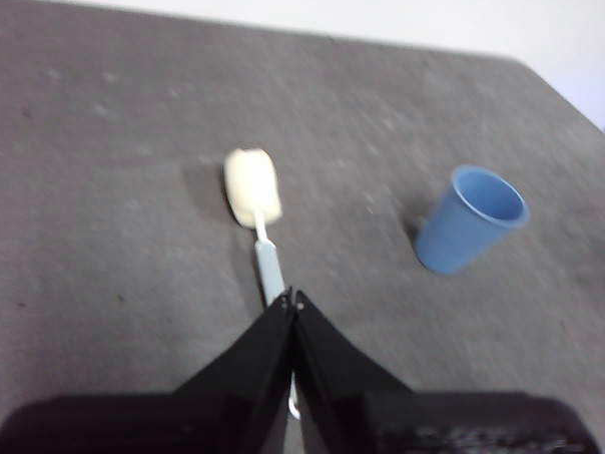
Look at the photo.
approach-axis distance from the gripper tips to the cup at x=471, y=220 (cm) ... 30.3
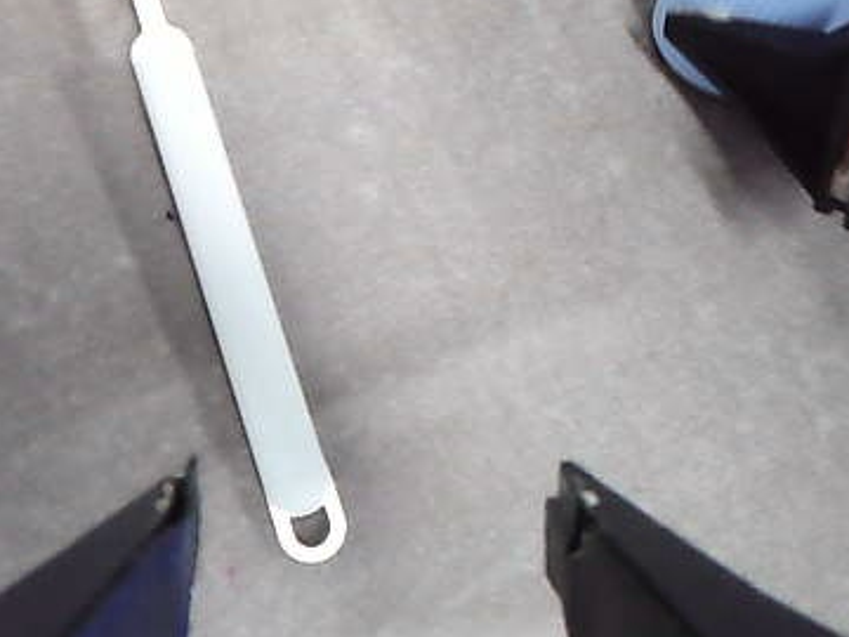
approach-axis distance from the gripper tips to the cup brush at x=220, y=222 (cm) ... 18.3
